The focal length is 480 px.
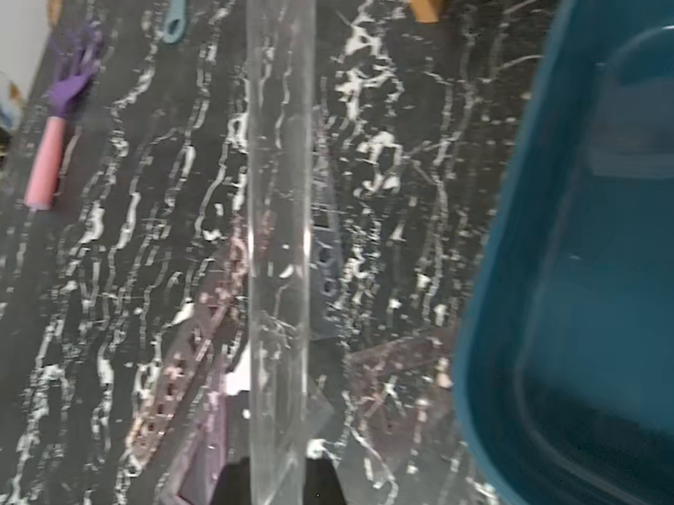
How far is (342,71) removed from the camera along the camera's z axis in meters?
0.359

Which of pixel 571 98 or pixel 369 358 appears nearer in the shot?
pixel 571 98

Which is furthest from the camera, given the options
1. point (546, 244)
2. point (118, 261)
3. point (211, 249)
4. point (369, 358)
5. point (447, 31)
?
point (118, 261)

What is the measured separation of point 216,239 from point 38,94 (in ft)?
1.313

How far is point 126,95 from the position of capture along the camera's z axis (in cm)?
48.3

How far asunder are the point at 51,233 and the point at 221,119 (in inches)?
9.63

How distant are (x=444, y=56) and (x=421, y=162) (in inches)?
2.79

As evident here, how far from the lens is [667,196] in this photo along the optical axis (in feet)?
0.824

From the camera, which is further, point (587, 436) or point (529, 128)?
point (587, 436)

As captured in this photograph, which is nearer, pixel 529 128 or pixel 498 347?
pixel 529 128

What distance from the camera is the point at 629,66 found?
0.268 meters

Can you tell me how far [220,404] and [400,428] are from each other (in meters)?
0.134

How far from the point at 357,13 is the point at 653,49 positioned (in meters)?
0.194

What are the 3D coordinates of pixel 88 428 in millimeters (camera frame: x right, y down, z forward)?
(-218, 142, 405)

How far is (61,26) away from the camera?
58.9 cm

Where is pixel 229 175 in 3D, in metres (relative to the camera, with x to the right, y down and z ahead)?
(-0.092, -0.061, 0.390)

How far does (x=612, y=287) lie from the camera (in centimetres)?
25.3

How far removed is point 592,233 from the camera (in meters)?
0.261

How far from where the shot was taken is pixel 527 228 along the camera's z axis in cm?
24.5

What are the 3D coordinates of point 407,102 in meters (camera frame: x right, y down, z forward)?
(0.046, -0.096, 0.330)

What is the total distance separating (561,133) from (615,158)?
0.034 meters

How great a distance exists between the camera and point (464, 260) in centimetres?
29.2

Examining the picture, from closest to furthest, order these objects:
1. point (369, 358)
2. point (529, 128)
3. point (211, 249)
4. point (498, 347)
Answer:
point (529, 128), point (498, 347), point (369, 358), point (211, 249)
